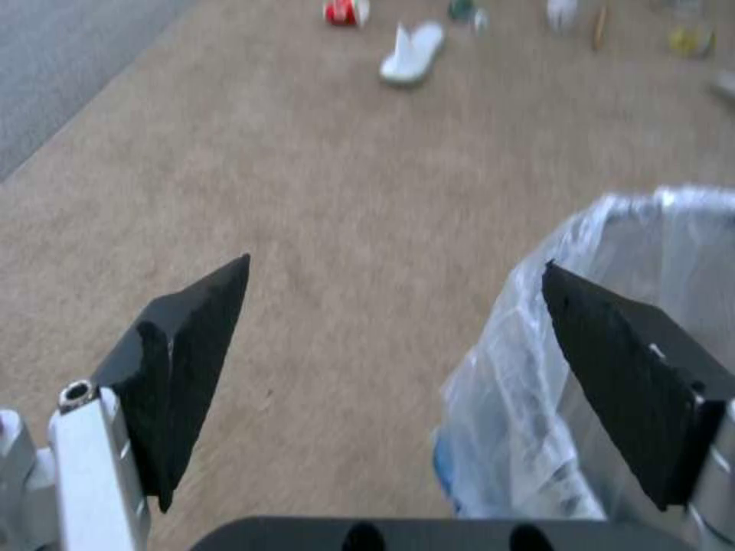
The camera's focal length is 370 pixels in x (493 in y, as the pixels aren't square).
The depth of the surface at (293, 24) is 109 cm.
The surface at (362, 489) is at a depth of 41 cm.
The vector from the surface at (362, 489) to the surface at (293, 24) has a length of 103 cm.
The surface at (583, 126) lies at a distance from the surface at (630, 119) of about 11 cm.
Relative to the surface at (547, 182), the surface at (80, 119) is further back by 17 cm.
The scene depth at the surface at (583, 126) is 76 cm.
